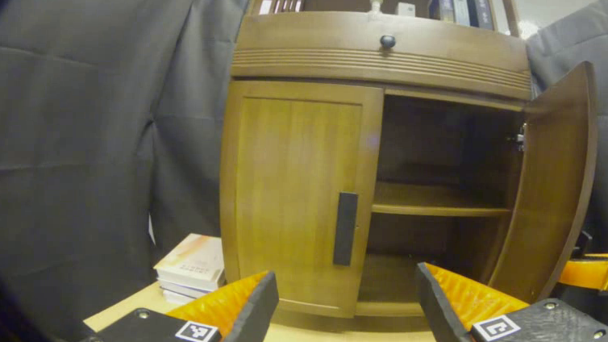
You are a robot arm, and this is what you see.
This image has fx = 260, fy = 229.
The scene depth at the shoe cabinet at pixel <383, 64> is 15.1 in.
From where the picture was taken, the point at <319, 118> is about 16.6 in away.
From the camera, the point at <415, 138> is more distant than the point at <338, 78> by 12.8 in.
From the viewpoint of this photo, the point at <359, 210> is 16.7 in away.
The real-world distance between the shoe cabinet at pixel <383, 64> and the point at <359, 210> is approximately 11.3 in.
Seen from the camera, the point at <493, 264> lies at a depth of 15.4 in.
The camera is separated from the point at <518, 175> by 13.7 in.
